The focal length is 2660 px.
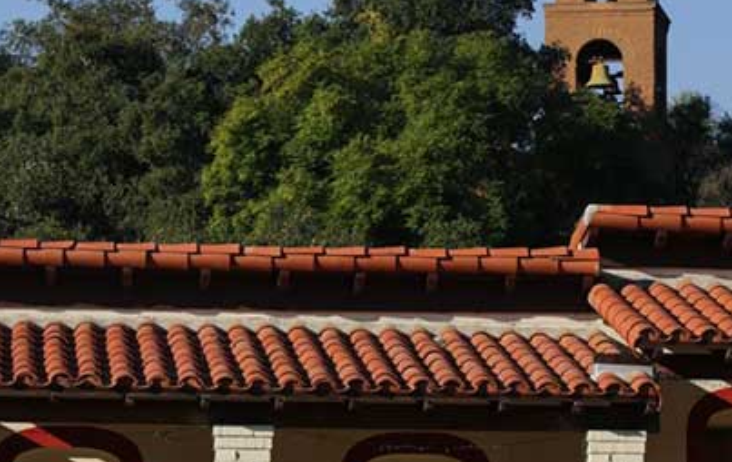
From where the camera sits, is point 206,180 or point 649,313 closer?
point 649,313

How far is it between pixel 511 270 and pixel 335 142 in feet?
155

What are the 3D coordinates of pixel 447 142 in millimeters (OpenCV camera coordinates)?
(2159, -2331, 70690)

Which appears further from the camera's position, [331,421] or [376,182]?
[376,182]

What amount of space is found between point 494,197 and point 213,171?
7.81m

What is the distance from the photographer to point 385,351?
24672 millimetres

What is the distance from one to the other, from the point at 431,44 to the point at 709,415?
5257cm

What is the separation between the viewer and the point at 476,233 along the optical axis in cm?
6935

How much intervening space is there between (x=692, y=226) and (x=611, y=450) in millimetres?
3080

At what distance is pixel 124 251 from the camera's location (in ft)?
82.9

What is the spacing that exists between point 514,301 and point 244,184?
154ft

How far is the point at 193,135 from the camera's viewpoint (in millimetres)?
77686

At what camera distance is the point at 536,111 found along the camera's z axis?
78235 millimetres

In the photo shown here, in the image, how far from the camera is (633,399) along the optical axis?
23.7 meters

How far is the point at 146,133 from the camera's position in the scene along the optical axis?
7600 cm

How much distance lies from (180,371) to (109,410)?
742mm

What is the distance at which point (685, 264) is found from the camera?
26.2 meters

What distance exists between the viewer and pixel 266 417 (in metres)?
23.6

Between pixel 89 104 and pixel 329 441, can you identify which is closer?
pixel 329 441

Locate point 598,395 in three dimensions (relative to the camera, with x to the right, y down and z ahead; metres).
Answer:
(2.06, 1.46, 23.69)

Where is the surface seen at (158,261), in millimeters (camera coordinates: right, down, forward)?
(-1971, 285, 25280)
